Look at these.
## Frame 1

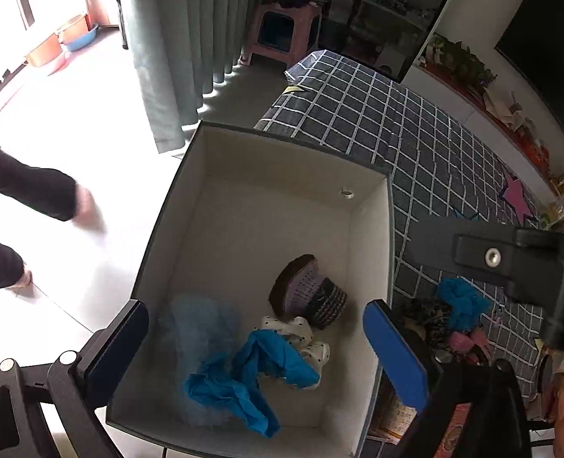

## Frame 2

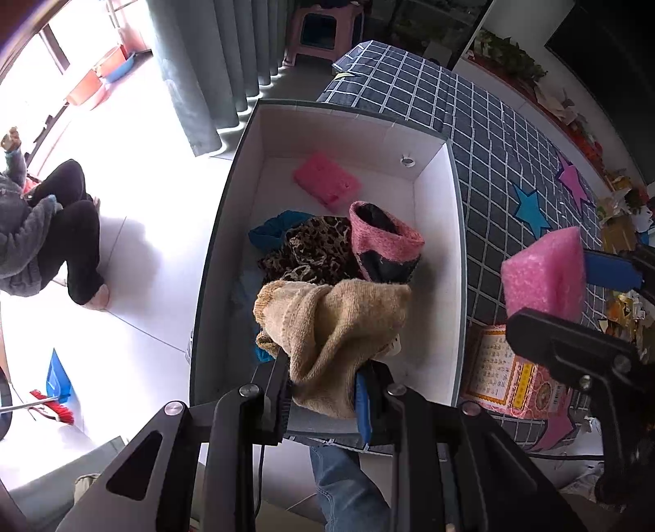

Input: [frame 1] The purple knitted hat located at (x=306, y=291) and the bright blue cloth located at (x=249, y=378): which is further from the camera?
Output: the purple knitted hat
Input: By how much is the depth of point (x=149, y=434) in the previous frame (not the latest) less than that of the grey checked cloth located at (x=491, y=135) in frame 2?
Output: 22.8 cm
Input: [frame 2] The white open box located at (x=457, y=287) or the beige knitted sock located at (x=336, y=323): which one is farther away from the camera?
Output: the white open box
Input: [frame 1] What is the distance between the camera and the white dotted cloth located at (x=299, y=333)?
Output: 22.0 cm
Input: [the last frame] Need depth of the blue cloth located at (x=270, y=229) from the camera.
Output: 23.8 cm
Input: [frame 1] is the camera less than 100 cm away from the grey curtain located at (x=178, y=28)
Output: yes
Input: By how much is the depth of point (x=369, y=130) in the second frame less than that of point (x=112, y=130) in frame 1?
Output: 69.7 cm
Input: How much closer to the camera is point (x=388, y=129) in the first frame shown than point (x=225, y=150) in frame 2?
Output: 46.3 cm
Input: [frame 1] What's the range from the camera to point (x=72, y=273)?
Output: 67.5 cm
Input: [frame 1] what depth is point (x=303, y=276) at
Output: 24.3 cm
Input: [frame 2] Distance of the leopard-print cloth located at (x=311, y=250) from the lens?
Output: 19.3 cm
